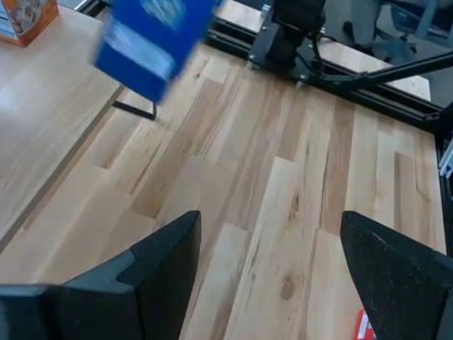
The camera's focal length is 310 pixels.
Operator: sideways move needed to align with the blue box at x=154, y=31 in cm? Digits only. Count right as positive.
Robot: -5.7
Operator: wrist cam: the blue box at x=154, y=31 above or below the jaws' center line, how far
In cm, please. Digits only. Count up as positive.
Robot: 7.0
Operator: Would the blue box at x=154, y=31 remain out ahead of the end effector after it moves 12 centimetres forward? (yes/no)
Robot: no
